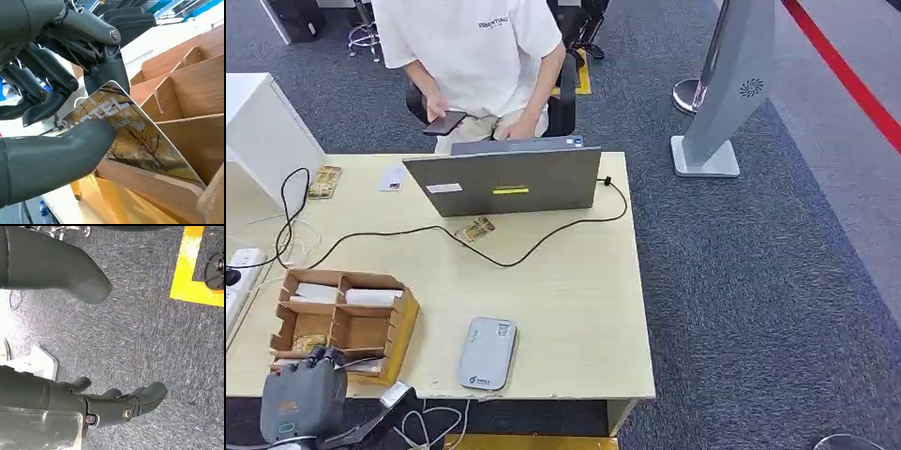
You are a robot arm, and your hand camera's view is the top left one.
Prompt: What's the range from the camera to the spot at (206, 77)? I need it in metres.
Response: about 0.192 metres

Prompt: What is the direct line distance between the spot at (133, 15) and the spot at (177, 55)? I need it in metres.
Response: about 0.562 metres

Prompt: Say the depth of the spot at (166, 42). I need it in metres.
Response: about 0.621 metres

Prompt: Camera-to-spot at (133, 15) range? I need it in metres.
Response: about 0.752 metres

Prompt: Please tell me the depth of the spot at (198, 73) as seen from the camera. I need it in metres.
Response: about 0.196 metres

Prompt: What's the range from the camera to the spot at (177, 55)? I need it in metres.
Response: about 0.267 metres

Prompt: Estimate the true distance between the spot at (166, 42) and the spot at (206, 77). I need it in metres.
Response: about 0.472 metres

